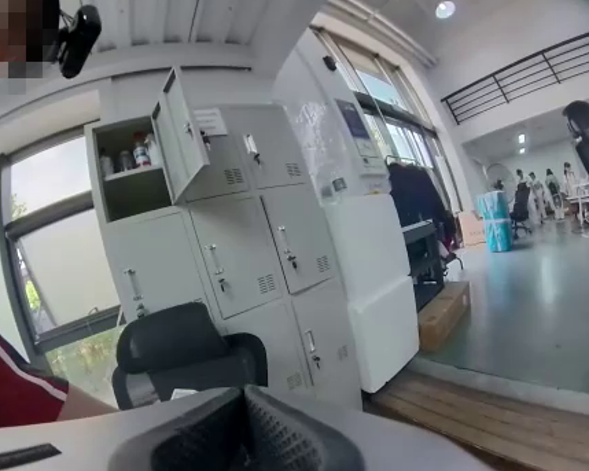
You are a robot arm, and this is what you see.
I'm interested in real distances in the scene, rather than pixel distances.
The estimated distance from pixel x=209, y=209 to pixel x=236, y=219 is 0.11 m.
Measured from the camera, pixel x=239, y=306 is 0.72 m away.
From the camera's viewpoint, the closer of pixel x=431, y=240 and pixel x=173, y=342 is pixel x=173, y=342.
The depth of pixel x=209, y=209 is 0.75 m.
